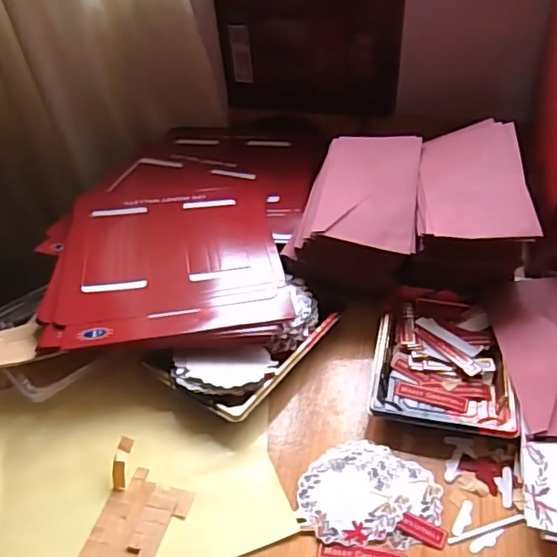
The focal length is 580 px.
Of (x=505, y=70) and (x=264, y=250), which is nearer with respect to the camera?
(x=264, y=250)

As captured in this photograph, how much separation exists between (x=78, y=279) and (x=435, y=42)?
1.636 ft

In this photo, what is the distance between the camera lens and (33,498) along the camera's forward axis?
42.2 cm

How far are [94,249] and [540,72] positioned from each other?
537 mm

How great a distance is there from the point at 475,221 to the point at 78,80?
0.549m

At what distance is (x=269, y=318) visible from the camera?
0.511 metres

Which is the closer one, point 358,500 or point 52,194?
point 358,500

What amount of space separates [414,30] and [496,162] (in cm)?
23.0

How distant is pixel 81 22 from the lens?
73.3 cm

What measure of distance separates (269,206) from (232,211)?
4.9 centimetres

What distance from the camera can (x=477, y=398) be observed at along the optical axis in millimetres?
473

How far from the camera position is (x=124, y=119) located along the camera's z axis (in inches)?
31.89

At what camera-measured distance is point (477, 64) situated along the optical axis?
69.6 centimetres

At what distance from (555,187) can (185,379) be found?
14.95 inches

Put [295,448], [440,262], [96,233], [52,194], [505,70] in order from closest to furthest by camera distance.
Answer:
[295,448], [440,262], [96,233], [505,70], [52,194]

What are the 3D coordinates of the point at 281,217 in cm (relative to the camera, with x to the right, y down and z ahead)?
(0.3, -6.8, 64.7)

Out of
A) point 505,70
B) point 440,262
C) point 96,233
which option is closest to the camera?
point 440,262

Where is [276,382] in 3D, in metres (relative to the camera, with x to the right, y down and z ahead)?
(-0.002, 0.086, 0.479)

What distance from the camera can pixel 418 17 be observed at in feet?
2.264

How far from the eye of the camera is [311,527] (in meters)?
0.393

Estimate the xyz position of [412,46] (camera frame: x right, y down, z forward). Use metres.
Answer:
(0.164, -0.283, 0.709)

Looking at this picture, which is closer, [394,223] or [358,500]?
[358,500]

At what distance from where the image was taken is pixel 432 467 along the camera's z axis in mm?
427
